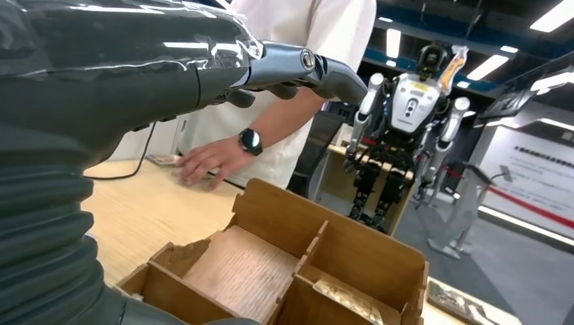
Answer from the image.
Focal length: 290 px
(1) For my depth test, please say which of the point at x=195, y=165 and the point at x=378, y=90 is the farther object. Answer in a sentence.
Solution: As for the point at x=195, y=165 and the point at x=378, y=90, the farther away is the point at x=378, y=90.
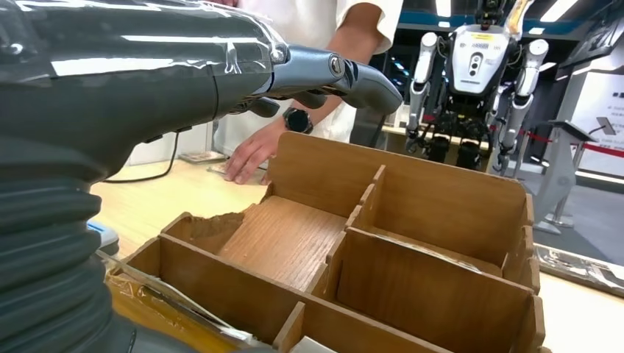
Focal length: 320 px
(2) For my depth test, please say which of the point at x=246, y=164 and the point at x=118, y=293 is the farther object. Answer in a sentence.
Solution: As for the point at x=246, y=164 and the point at x=118, y=293, the farther away is the point at x=246, y=164.
